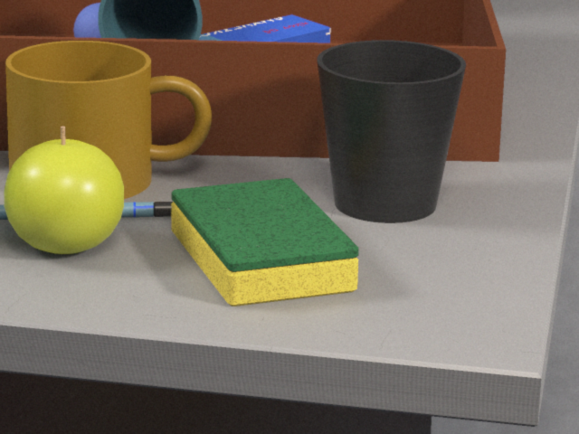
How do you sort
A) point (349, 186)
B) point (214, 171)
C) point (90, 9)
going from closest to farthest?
point (349, 186) → point (214, 171) → point (90, 9)

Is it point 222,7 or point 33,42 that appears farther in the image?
point 222,7

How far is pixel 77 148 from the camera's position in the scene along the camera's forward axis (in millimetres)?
1100

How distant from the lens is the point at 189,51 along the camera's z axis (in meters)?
1.250

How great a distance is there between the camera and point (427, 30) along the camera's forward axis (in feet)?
4.946

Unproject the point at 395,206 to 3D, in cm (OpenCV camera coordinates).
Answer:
(6.2, -0.6, 116.7)

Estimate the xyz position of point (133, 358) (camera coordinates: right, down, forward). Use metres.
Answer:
(-0.080, 0.073, 1.026)

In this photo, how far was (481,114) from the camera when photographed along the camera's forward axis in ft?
4.145

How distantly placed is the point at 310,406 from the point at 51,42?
1727mm

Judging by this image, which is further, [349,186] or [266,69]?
[266,69]

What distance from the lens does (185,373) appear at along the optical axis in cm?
102.3

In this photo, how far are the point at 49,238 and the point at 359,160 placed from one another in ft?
0.621

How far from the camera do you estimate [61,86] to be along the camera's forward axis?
116.2cm

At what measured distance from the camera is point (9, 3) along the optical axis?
1.502 m

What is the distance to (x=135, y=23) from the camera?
1.381 m

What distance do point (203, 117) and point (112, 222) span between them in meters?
0.130
